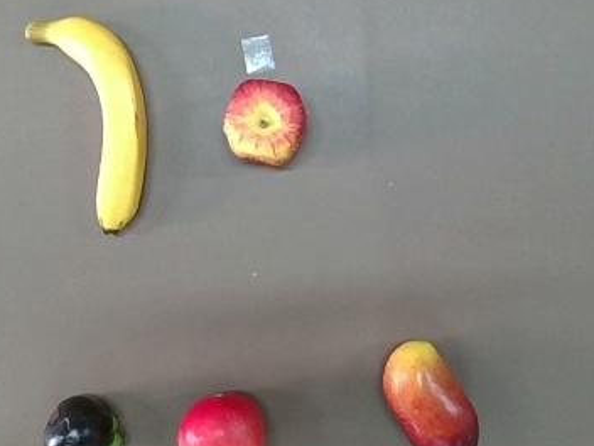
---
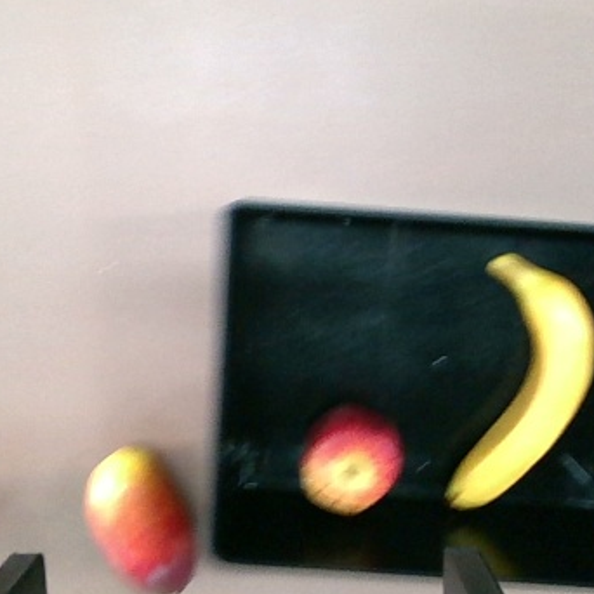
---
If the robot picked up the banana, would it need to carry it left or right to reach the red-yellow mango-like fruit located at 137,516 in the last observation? left
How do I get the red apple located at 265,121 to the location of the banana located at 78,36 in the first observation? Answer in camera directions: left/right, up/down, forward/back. left by 6.2 in; up by 3.0 in; forward by 1.1 in
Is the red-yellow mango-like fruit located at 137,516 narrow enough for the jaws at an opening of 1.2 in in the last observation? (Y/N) N
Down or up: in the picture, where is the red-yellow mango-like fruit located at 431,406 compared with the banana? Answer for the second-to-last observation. down
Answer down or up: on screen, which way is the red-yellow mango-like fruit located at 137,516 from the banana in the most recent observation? down
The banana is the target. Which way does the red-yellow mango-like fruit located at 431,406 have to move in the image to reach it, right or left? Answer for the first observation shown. left
